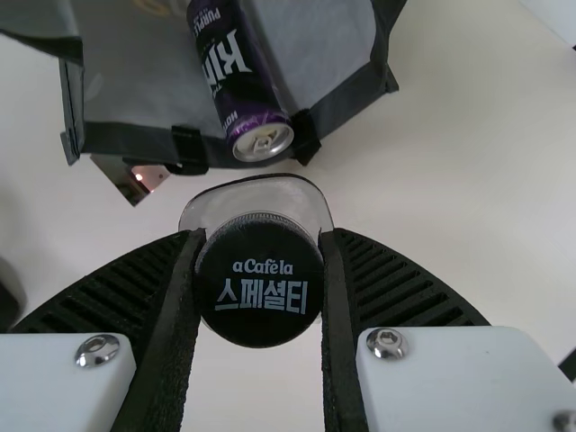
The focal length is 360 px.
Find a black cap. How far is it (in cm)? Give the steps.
Pixel: (258, 281)
Opposite edges: (258, 212), (258, 346)
Size in pixels = 346 - 212 = 134 px
Physical size ≈ 3.8 cm
Distance from the camera = focal length * physical size / size in pixels = 360 * 3.8 / 134 = 10.2 cm
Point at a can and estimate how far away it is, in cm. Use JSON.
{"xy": [255, 121], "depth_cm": 27.1}
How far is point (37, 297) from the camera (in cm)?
33.5
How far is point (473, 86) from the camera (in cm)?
35.8
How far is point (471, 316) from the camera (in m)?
0.076
